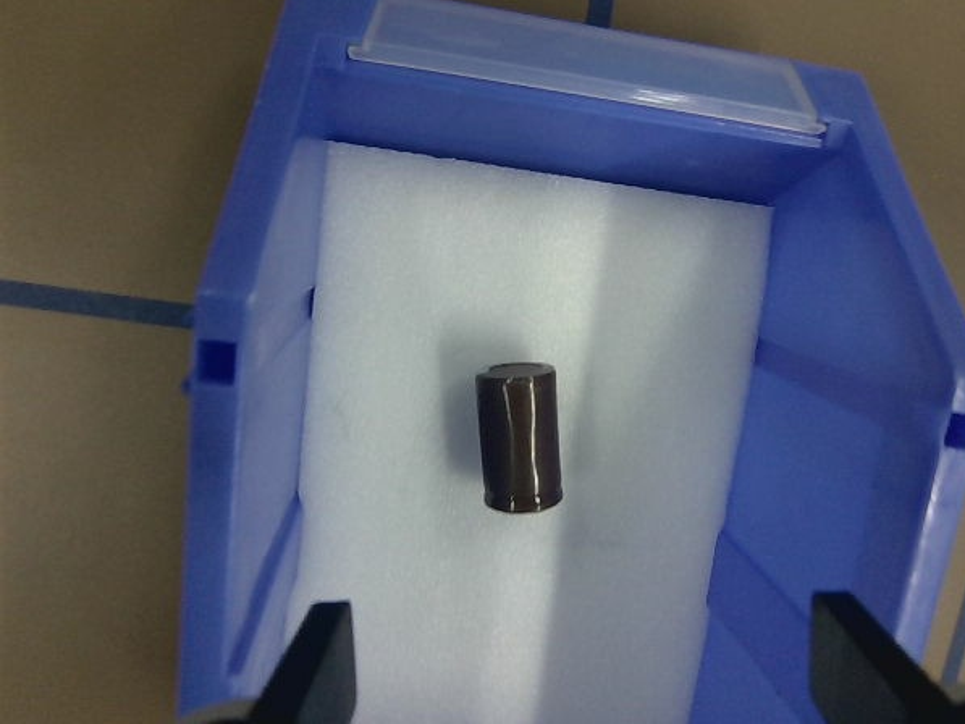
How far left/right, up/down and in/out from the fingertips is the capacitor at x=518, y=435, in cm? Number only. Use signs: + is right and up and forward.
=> (-1, 1, 12)
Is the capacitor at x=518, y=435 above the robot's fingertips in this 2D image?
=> yes
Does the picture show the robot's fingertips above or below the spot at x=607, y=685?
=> above
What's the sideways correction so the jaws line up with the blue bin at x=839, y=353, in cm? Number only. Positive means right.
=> 10
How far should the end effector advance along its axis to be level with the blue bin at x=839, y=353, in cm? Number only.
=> 10
